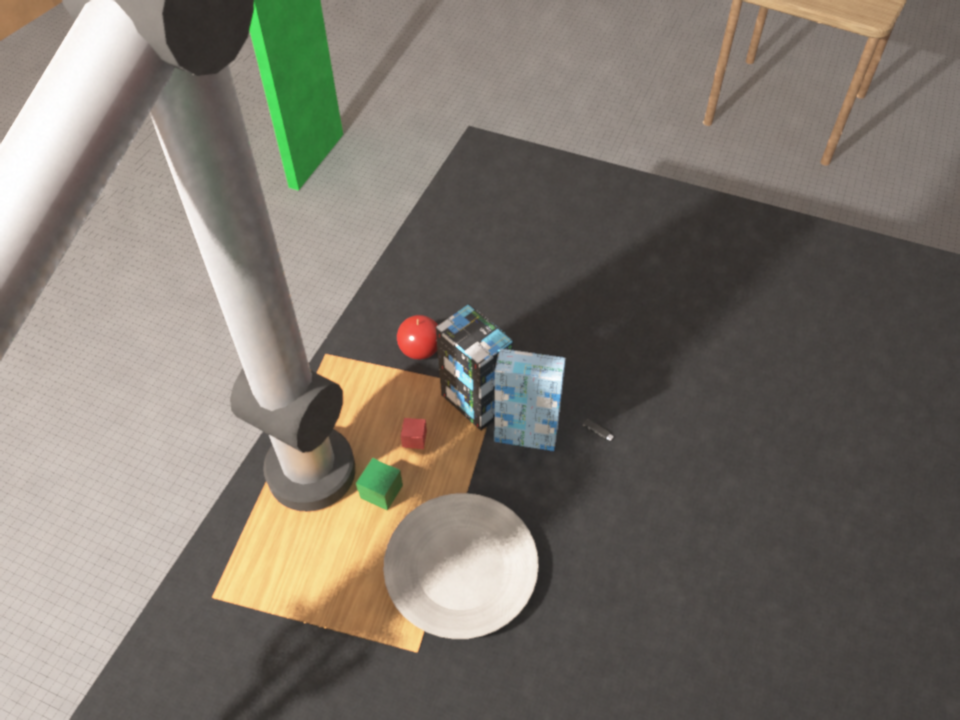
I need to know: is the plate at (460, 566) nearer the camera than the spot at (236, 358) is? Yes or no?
Yes
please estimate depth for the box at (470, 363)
1.16 metres
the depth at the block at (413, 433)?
1.24 metres
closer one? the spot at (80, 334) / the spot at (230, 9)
The spot at (230, 9)
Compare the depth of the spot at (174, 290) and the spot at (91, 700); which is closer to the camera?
The spot at (91, 700)
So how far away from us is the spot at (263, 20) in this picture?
2.16 metres
